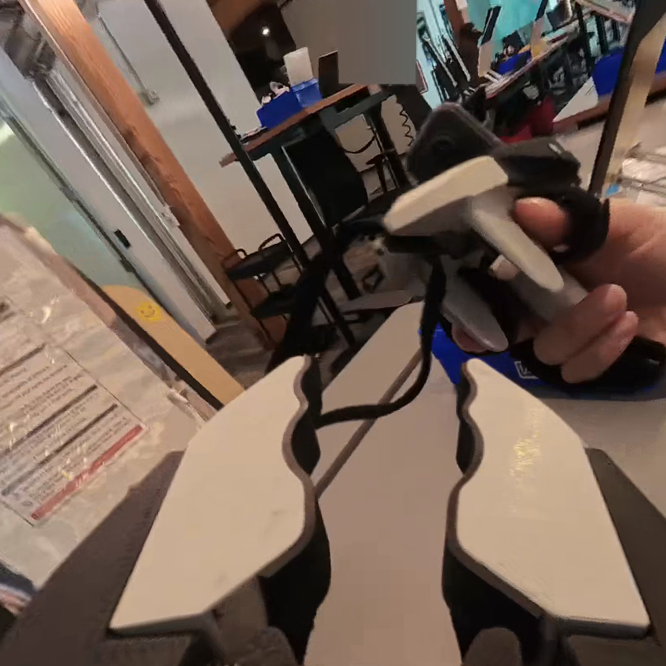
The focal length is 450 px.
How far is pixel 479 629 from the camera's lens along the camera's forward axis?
65mm

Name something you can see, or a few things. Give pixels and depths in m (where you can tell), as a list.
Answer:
- blue bin (495, 370)
- black strap (427, 321): 0.188 m

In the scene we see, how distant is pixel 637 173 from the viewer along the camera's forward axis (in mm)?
1029

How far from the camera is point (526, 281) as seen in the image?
0.217 m

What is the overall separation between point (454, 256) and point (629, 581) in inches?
6.32

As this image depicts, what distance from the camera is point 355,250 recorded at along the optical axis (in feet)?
15.555

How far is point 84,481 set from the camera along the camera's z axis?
1.473ft

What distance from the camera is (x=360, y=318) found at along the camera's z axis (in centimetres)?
307.5

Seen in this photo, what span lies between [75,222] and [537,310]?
4.636m

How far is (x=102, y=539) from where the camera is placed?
0.074 metres

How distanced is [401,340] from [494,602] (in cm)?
81.0

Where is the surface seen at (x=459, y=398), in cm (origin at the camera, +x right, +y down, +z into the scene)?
(3.4, 1.8, 11.5)

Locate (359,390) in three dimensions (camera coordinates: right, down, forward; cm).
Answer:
(5.1, 10.3, 77.5)

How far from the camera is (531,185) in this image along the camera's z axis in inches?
7.20
